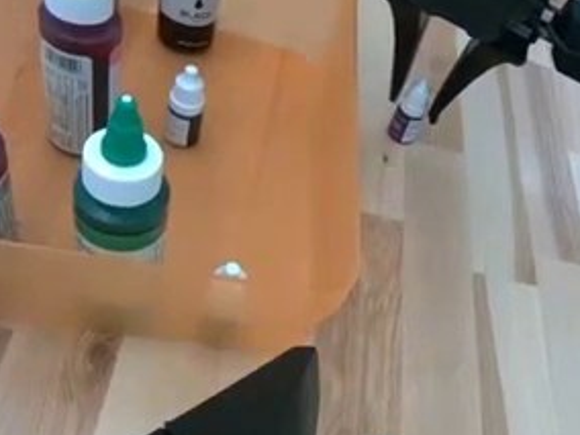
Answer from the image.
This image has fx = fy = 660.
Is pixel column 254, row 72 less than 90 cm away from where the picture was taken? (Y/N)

Y

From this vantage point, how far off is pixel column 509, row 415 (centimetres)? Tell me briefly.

Around 32.6 cm.

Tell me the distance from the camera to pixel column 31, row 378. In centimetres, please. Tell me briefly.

Looks like 29.5 cm.

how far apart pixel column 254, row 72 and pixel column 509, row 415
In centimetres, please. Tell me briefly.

27.0 cm or so.

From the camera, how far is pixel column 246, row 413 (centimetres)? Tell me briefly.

8.0 cm from the camera.

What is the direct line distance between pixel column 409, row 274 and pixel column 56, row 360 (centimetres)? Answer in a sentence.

My estimate is 18.4 cm.

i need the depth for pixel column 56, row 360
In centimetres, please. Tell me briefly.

Approximately 30.2 cm.

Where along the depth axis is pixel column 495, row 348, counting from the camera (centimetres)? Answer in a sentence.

Pixel column 495, row 348 sits about 35.2 cm away.

